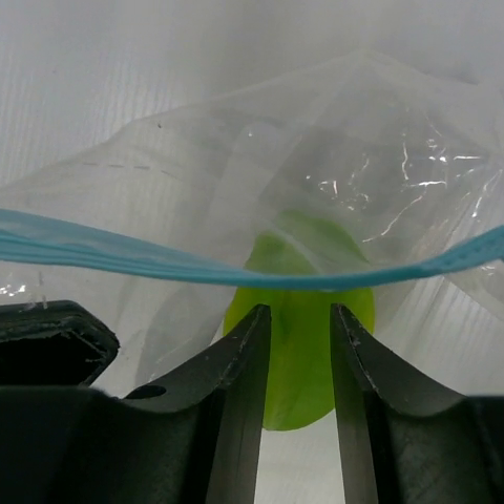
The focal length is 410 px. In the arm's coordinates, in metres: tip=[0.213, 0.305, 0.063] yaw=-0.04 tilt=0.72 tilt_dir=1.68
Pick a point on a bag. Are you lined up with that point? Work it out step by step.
Bag: at (353, 177)
Going straight down, the gripper lands at: (299, 310)
Offset right in the picture ≈ 0.018 m
Offset up in the picture ≈ 0.049 m
Picture right, in the arm's axes = (cos(yaw), sin(yaw)) = (cos(-0.04), sin(-0.04)) = (0.999, -0.040)
Picture up, in the arm's axes = (-sin(yaw), cos(yaw)) = (0.040, 0.999)
Move = offset right × picture right + offset up × picture up = 0.018 × (0.999, -0.040) + 0.049 × (0.040, 0.999) = (0.020, 0.048) m
Target = tip + move = (0.213, 0.305) + (0.020, 0.048) = (0.233, 0.353) m
Distance to move = √(0.020² + 0.048²) = 0.052 m
Lined up (within 0.02 m)? 0.052 ≥ 0.02, so no
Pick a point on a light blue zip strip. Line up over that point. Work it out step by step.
Light blue zip strip: at (7, 235)
Going straight down, the gripper lands at: (299, 310)
Offset right in the picture ≈ -0.155 m
Offset up in the picture ≈ 0.019 m
Picture right, in the arm's axes = (cos(yaw), sin(yaw)) = (cos(-0.04), sin(-0.04)) = (0.999, -0.040)
Picture up, in the arm's axes = (-sin(yaw), cos(yaw)) = (0.040, 0.999)
Move = offset right × picture right + offset up × picture up = -0.155 × (0.999, -0.040) + 0.019 × (0.040, 0.999) = (-0.154, 0.025) m
Target = tip + move = (0.213, 0.305) + (-0.154, 0.025) = (0.059, 0.330) m
Distance to move = √((-0.154)² + 0.025²) = 0.156 m
Lined up before the move (within 0.02 m)? 0.156 ≥ 0.02, so no
